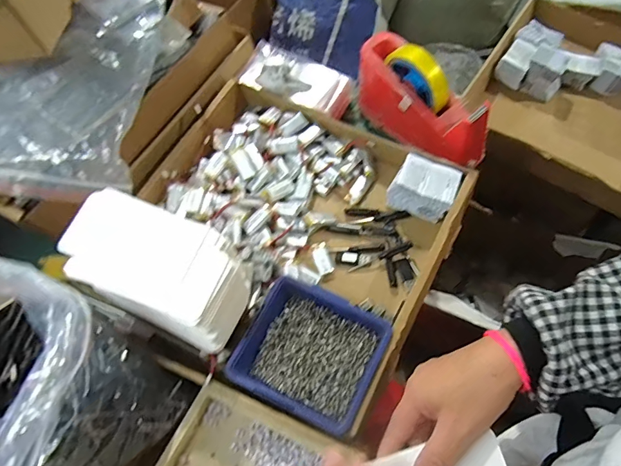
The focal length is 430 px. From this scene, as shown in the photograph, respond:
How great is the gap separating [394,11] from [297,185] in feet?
2.969

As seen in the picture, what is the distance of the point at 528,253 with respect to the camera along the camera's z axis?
973 mm

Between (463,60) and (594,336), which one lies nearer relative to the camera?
(594,336)

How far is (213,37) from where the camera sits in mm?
642

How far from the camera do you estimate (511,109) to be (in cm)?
77.4

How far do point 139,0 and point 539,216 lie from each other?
0.827 m

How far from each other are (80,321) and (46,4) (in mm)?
319

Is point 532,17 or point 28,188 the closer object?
point 28,188

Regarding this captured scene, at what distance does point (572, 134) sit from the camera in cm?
74.3

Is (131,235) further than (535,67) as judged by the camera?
No

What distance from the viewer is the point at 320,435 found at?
42.2 centimetres

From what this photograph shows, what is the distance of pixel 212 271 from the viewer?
43.1cm

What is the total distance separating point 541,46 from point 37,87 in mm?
797

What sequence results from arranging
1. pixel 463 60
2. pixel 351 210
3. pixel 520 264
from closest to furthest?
pixel 351 210 → pixel 520 264 → pixel 463 60

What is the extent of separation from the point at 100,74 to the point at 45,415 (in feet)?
1.154

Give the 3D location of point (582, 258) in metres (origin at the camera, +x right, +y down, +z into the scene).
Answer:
(0.619, 0.058, 0.907)

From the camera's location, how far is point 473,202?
970 mm

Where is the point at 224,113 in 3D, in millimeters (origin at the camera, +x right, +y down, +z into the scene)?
(-116, -166, 631)

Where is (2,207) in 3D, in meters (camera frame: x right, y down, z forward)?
(-0.329, -0.027, 0.522)

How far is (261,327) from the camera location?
18.87 inches

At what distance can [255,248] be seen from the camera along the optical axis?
53.6cm

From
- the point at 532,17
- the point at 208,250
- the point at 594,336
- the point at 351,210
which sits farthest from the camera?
the point at 532,17

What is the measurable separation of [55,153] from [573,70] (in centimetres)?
85.4
